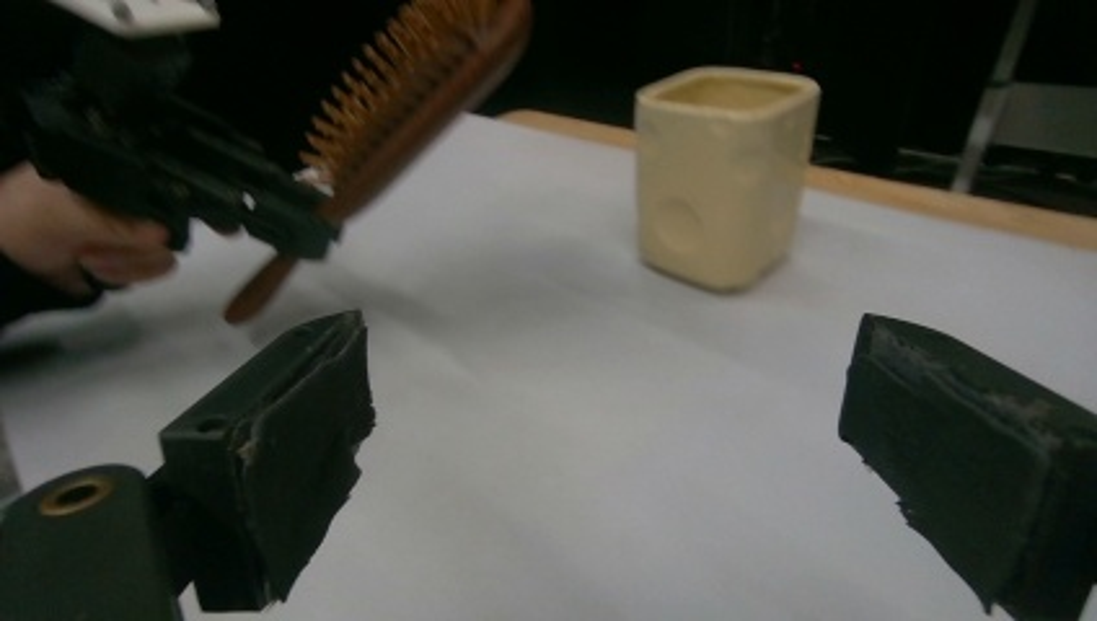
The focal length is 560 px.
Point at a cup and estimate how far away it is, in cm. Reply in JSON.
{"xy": [725, 166], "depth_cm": 29.1}
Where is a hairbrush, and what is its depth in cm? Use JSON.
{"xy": [412, 78], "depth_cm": 24.7}
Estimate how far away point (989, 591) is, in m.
0.067
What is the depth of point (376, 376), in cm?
30.9
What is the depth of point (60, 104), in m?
0.241
